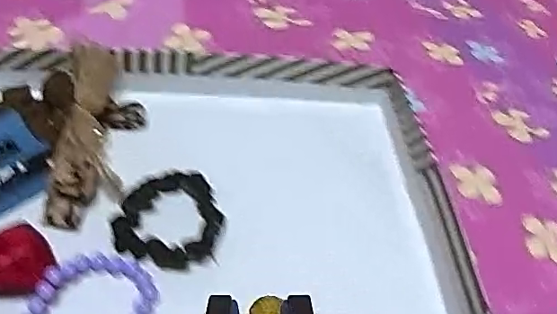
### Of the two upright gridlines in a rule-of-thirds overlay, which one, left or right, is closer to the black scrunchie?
Left

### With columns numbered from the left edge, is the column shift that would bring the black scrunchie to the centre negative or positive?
Positive

